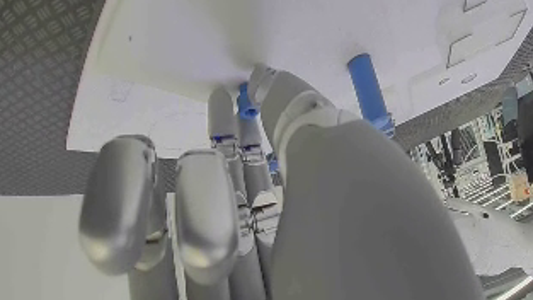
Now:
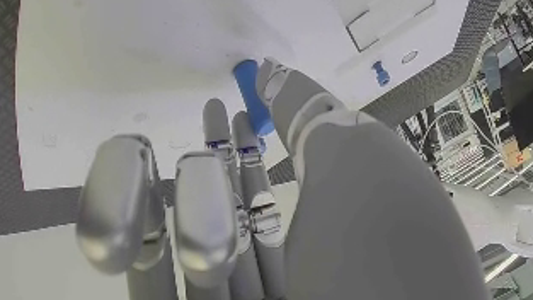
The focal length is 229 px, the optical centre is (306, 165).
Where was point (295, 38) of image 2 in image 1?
[400, 42]
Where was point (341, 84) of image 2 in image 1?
[411, 92]
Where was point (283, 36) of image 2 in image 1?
[393, 38]
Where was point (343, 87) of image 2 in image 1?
[410, 96]
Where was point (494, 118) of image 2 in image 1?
[506, 148]
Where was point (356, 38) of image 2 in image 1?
[452, 55]
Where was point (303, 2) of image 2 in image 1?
[422, 12]
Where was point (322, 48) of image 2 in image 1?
[413, 57]
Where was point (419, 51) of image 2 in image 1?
[475, 75]
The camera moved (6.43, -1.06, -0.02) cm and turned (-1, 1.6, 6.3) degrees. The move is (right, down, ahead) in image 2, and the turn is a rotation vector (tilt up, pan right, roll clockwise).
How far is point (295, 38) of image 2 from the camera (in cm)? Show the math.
In image 1: (400, 42)
Lens distortion: too large to triangulate
Depth ≈ 15.1 cm
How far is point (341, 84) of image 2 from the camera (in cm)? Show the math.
In image 1: (411, 92)
Lens distortion: too large to triangulate
Depth ≈ 24.2 cm
